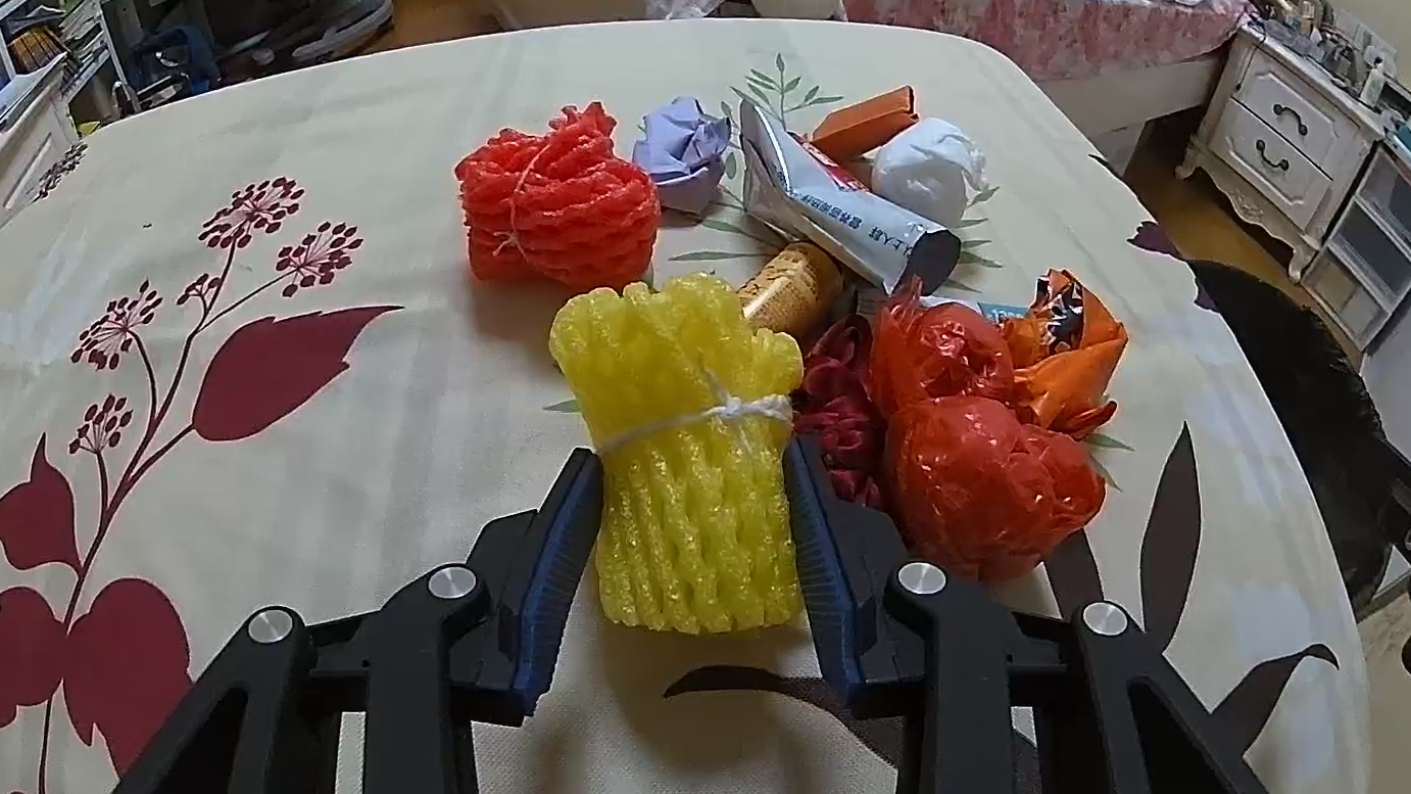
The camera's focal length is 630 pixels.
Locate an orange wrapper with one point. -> x=1069, y=358
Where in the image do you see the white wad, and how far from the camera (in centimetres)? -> x=926, y=164, 19 centimetres
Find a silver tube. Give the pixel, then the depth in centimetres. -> x=834, y=215, 17 centimetres
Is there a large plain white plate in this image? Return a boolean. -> False
